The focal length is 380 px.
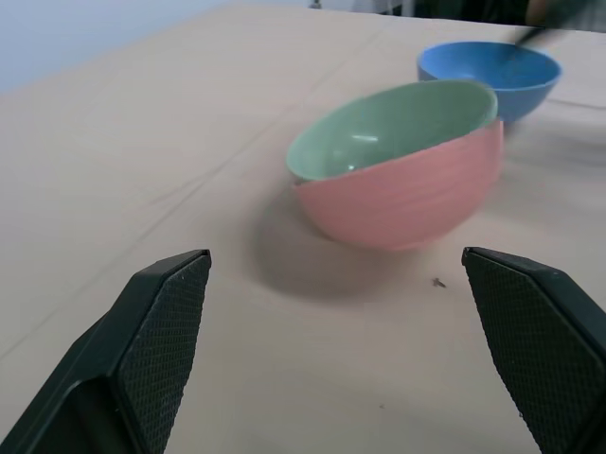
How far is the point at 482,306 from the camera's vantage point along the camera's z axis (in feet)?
0.31

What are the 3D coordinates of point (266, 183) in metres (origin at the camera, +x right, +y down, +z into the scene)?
(-0.032, -0.039, 0.326)

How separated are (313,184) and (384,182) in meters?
0.04

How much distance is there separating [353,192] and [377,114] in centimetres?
13.3

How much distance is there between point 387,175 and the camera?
0.18 m

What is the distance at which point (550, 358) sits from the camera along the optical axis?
0.07 m

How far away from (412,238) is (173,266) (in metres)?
0.15

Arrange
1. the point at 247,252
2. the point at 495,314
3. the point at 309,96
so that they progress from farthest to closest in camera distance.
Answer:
the point at 309,96 → the point at 247,252 → the point at 495,314

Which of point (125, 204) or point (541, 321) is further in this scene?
point (125, 204)

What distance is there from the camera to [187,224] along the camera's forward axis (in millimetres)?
294

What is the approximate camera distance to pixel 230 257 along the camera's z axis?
265 millimetres

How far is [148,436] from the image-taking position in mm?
64

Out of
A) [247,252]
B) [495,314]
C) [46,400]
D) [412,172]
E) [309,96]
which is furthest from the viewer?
[309,96]

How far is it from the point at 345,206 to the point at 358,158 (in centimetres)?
11.1

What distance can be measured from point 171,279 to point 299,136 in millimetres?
223

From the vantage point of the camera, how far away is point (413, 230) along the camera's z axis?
0.20m

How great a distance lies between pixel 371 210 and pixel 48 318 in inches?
8.42

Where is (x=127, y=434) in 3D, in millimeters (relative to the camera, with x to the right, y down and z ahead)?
(-29, 34, 60)

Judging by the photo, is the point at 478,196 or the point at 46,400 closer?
the point at 46,400

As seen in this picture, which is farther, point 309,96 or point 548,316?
point 309,96

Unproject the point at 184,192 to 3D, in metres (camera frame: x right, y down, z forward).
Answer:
(-0.103, -0.031, 0.325)

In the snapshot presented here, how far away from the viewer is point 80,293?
249 millimetres

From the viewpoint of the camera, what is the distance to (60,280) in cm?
25.9
